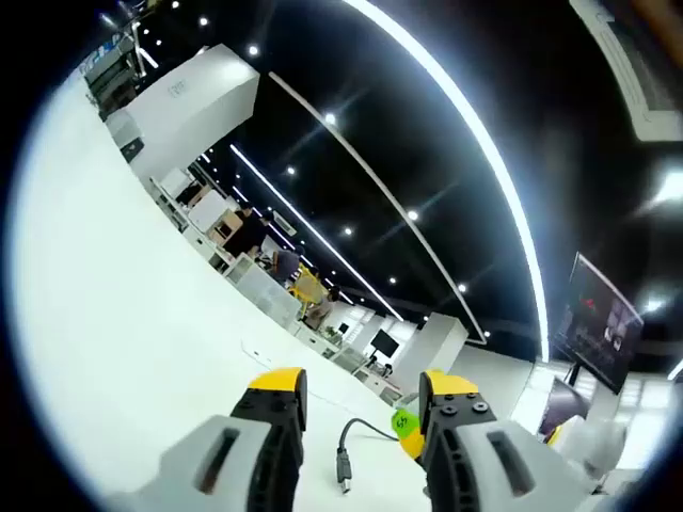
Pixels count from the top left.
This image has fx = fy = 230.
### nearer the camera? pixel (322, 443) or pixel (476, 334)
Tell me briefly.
Looks like pixel (322, 443).

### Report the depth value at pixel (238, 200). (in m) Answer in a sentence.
It's about 6.33 m away.

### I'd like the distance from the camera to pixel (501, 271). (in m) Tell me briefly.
Roughly 2.90 m from the viewpoint.

